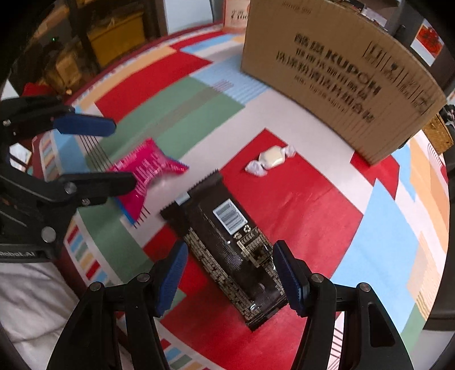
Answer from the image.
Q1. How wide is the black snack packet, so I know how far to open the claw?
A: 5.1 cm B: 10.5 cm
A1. A: 5.1 cm

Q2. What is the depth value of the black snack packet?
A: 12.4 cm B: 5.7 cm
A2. A: 12.4 cm

